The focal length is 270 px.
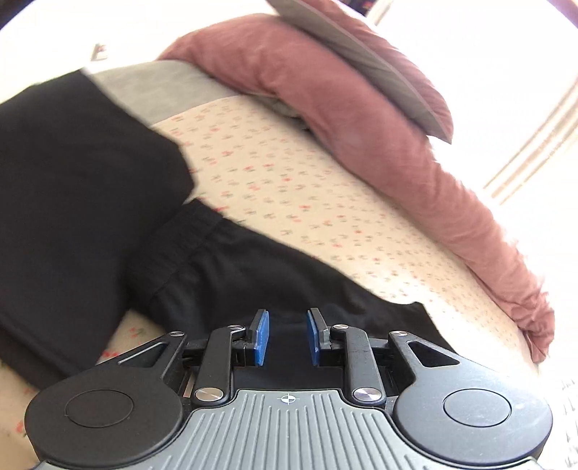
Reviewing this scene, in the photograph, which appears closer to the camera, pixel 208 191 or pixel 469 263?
pixel 208 191

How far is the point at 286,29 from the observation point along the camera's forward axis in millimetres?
505

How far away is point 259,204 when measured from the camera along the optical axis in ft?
1.248

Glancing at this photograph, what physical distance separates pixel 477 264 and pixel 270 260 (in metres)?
0.655

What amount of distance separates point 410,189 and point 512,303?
61.0 centimetres

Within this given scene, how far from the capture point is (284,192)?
426mm

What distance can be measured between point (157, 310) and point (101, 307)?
52 mm

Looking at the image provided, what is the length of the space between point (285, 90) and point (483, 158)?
2.270 meters

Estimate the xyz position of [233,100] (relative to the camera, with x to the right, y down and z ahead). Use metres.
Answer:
(-0.123, -0.326, 0.518)

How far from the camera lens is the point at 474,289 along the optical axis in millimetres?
641

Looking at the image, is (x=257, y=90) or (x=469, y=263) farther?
(x=469, y=263)

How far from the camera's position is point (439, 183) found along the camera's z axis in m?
0.544

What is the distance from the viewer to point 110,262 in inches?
7.93

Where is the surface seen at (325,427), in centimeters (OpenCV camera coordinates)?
(0.8, 3.8, 4.8)

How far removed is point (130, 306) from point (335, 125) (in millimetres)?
516

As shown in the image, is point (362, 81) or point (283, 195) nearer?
point (283, 195)

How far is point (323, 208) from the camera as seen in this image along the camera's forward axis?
1.482 feet

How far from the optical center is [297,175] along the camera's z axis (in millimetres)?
469

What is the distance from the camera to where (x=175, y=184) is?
280 mm

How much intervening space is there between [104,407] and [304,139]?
1.989 feet

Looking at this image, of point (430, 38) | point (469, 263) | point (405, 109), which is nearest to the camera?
point (405, 109)

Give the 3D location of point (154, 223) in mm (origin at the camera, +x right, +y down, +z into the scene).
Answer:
(-139, -27, 250)

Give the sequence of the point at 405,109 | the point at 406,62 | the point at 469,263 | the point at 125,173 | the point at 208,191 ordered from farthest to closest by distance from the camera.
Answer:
the point at 469,263, the point at 405,109, the point at 406,62, the point at 208,191, the point at 125,173
